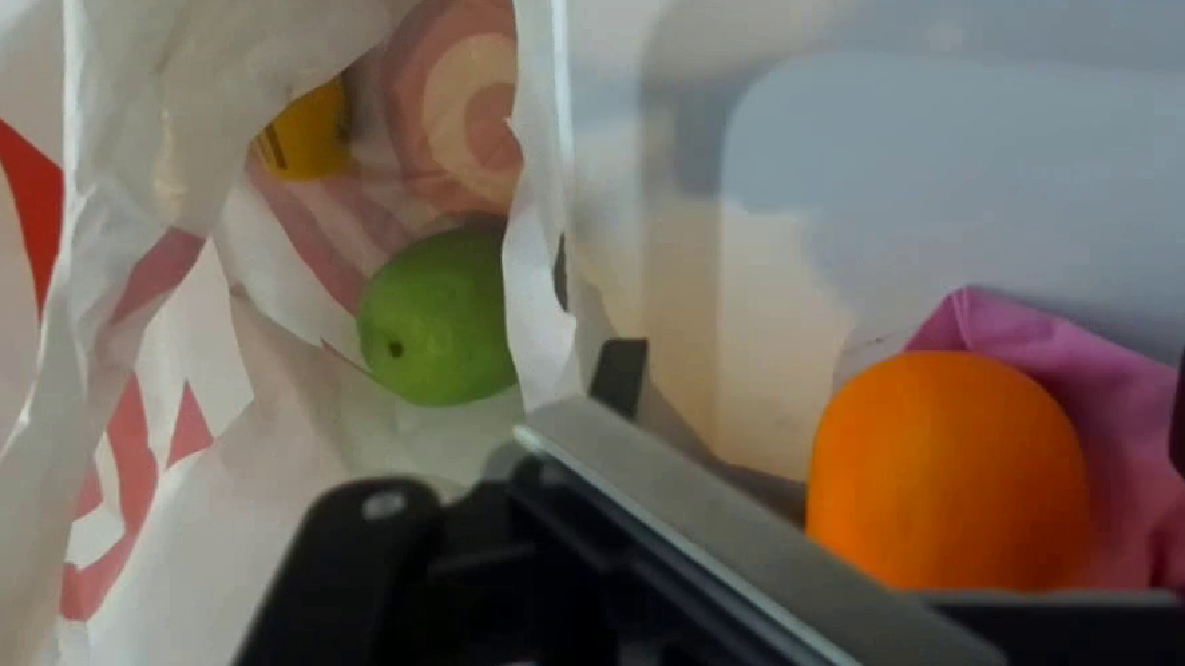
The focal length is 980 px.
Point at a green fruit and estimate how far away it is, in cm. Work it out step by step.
Location: (439, 317)
Opposite edges: (427, 236), (441, 407)
Apparent size = √((441 − 427)² + (407 − 236)²) = 172 px
True size ≈ 7.3 cm
Depth = focal length × true size ÷ apparent size = 980 × 7.3 ÷ 172 = 41.6 cm
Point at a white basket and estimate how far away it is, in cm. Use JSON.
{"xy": [1006, 153], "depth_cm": 22.4}
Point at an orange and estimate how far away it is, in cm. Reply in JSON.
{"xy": [947, 475], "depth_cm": 20.0}
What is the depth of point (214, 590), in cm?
41.3
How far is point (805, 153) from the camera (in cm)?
23.8
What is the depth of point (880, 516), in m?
0.201
